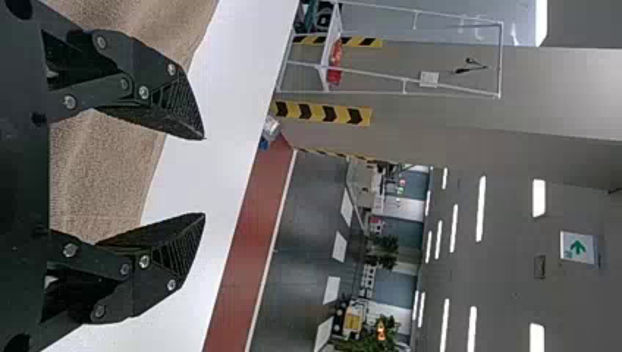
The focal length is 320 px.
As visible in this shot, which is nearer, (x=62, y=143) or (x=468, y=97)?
(x=62, y=143)

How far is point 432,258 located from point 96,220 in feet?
39.677

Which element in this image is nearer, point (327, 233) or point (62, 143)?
point (62, 143)

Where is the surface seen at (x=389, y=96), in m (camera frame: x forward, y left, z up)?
(2.269, -0.525, 0.561)

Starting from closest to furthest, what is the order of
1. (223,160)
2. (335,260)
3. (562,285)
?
(223,160), (562,285), (335,260)

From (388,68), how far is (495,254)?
4.059 metres

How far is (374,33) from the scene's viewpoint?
2.464 meters

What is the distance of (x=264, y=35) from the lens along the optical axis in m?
0.528

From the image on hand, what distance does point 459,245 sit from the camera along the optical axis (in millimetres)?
7481

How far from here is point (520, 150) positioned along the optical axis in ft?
7.316

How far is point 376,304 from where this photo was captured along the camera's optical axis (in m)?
14.094

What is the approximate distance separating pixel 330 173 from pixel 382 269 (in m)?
10.550

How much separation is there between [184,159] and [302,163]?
333.1 cm

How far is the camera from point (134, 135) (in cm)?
28.2

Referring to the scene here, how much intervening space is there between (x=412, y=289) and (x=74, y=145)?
15440 millimetres

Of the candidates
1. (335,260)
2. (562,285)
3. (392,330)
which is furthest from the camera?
(392,330)

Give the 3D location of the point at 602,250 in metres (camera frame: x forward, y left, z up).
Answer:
(2.527, -2.290, -0.604)

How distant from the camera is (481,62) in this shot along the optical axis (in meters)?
2.208

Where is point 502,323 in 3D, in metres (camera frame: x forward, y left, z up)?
(4.289, -2.536, -2.023)

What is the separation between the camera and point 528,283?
12.168 feet

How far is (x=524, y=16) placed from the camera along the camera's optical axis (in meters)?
2.292

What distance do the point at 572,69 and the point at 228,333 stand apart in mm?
3066

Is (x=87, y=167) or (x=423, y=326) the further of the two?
(x=423, y=326)
